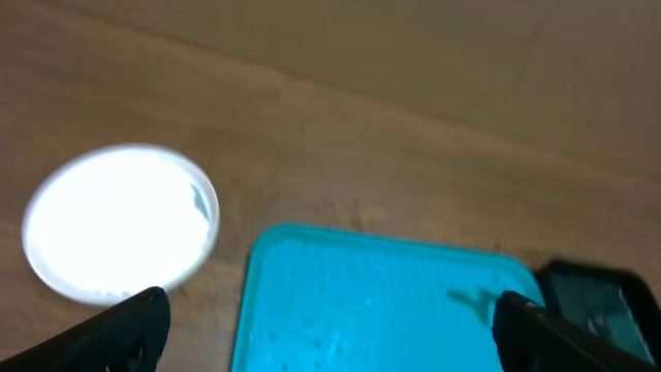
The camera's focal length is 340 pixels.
Prompt: Gripper needs to face the tray at (392,309). What's the shift across and up/down?
(A) left by 8 centimeters / up by 25 centimeters
(B) left by 8 centimeters / down by 25 centimeters
(C) right by 8 centimeters / up by 25 centimeters
(D) right by 8 centimeters / down by 25 centimeters
Response: (D) right by 8 centimeters / down by 25 centimeters

Prompt: please estimate depth for the plate at (114,223)
(A) 18 centimeters
(B) 37 centimeters
Response: (B) 37 centimeters

Prompt: Should you shift left or right to be lined up with the plate at (114,223)?
(A) left
(B) right
Response: (A) left

Prompt: Compute the distance along the gripper's forward axis from the finger tips to the tray at (392,309).
(A) 39 centimeters
(B) 24 centimeters
Response: (B) 24 centimeters

